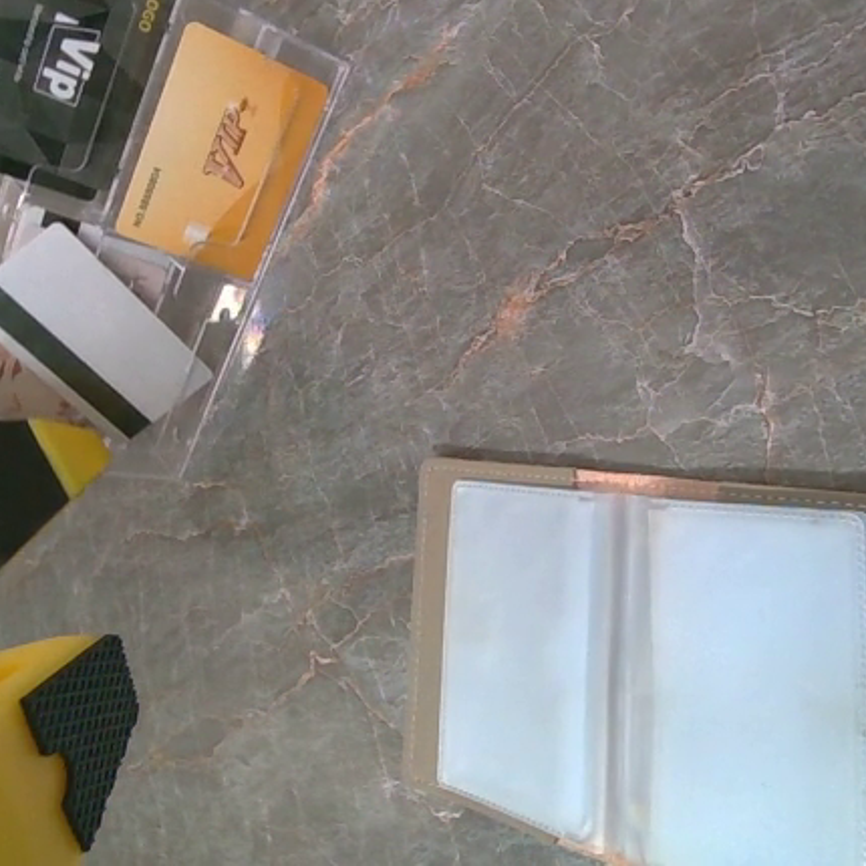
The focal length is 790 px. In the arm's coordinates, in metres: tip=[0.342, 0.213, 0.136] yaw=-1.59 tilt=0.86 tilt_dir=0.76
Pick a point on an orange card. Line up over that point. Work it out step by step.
Orange card: at (222, 141)
Spot straight below the gripper: (816, 576)
Gap right in the image ≈ -0.205 m
Gap up in the image ≈ 0.147 m
Image right, in the arm's axes = (cos(yaw), sin(yaw)) = (cos(-1.59), sin(-1.59)) = (-0.019, -1.000)
Image up, in the arm's axes = (-sin(yaw), cos(yaw)) = (1.000, -0.019)
Move = gap right × image right + gap up × image up = -0.205 × (-0.019, -1.000) + 0.147 × (1.000, -0.019) = (0.151, 0.202) m
Target = tip + move = (0.342, 0.213) + (0.151, 0.202) = (0.493, 0.415) m
Length of the move = √(0.151² + 0.202²) = 0.252 m
Already lined up (within 0.02 m)? 0.252 ≥ 0.02, so no
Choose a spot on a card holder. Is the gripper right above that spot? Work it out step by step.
Card holder: at (665, 665)
Spot straight below the gripper: (816, 576)
Gap right in the image ≈ -0.040 m
Gap up in the image ≈ -0.026 m
Image right, in the arm's axes = (cos(yaw), sin(yaw)) = (cos(-1.59), sin(-1.59)) = (-0.019, -1.000)
Image up, in the arm's axes = (-sin(yaw), cos(yaw)) = (1.000, -0.019)
Move = gap right × image right + gap up × image up = -0.040 × (-0.019, -1.000) + (-0.026) × (1.000, -0.019) = (-0.025, 0.040) m
Target = tip + move = (0.342, 0.213) + (-0.025, 0.040) = (0.317, 0.253) m
Length of the move = √((-0.025)² + 0.040²) = 0.047 m
Lined up (within 0.02 m)? 0.047 ≥ 0.02, so no
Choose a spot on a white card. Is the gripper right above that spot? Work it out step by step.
White card: at (79, 333)
Spot straight below the gripper: (816, 576)
Gap right in the image ≈ -0.273 m
Gap up in the image ≈ 0.078 m
Image right, in the arm's axes = (cos(yaw), sin(yaw)) = (cos(-1.59), sin(-1.59)) = (-0.019, -1.000)
Image up, in the arm's axes = (-sin(yaw), cos(yaw)) = (1.000, -0.019)
Move = gap right × image right + gap up × image up = -0.273 × (-0.019, -1.000) + 0.078 × (1.000, -0.019) = (0.083, 0.272) m
Target = tip + move = (0.342, 0.213) + (0.083, 0.272) = (0.425, 0.485) m
Length of the move = √(0.083² + 0.272²) = 0.284 m
Lined up (within 0.02 m)? 0.284 ≥ 0.02, so no
